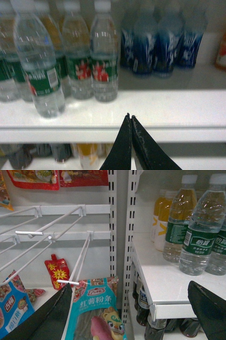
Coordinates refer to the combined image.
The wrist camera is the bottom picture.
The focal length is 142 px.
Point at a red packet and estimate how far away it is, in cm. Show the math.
Pixel: (56, 272)
Edge pixels: (49, 274), (68, 267)
Apparent size = √((68 - 49)² + (274 - 267)²) = 20 px
Actual size ≈ 8.7 cm
Depth = focal length × actual size / apparent size = 142 × 8.7 / 20 = 61.8 cm
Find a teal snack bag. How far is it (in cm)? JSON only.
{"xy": [97, 311], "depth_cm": 49.5}
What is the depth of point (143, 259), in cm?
43.2
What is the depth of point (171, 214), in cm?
36.7
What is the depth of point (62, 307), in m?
0.083
